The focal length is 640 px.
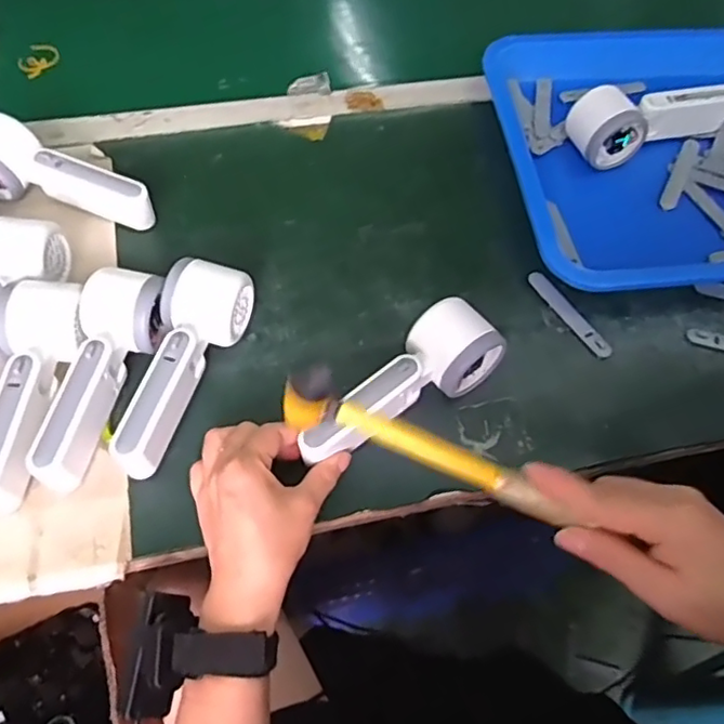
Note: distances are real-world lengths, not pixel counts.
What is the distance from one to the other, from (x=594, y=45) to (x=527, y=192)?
0.25 meters

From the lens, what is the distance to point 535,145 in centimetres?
62.3

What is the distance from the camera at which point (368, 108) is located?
65.8 centimetres

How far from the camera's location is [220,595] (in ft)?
1.23

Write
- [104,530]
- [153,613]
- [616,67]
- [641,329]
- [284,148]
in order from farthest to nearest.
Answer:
[616,67] → [284,148] → [641,329] → [104,530] → [153,613]

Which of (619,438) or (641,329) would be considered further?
(641,329)

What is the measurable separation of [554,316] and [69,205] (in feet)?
1.41

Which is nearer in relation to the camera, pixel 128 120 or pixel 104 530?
pixel 104 530

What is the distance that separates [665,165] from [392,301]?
0.32 metres

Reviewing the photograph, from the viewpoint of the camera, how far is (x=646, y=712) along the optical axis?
1.00 metres

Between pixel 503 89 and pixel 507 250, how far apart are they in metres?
0.19

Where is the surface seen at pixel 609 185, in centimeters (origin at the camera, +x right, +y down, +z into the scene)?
(23.3, -16.6, 60.5)

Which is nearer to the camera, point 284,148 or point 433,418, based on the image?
point 433,418

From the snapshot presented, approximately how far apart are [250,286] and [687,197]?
420 mm

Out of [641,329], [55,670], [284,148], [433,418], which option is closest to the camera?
[433,418]

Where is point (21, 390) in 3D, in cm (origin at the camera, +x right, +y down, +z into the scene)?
(-22.9, 1.9, 42.5)

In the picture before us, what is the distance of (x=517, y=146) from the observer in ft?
1.95

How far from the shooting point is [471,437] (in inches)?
18.56

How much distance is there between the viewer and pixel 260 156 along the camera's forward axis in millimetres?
620

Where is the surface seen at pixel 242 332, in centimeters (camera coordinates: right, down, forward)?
(-9.2, -2.3, 49.4)

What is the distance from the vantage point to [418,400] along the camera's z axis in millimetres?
473

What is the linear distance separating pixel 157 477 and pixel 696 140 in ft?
1.97

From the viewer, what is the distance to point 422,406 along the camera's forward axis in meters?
0.47
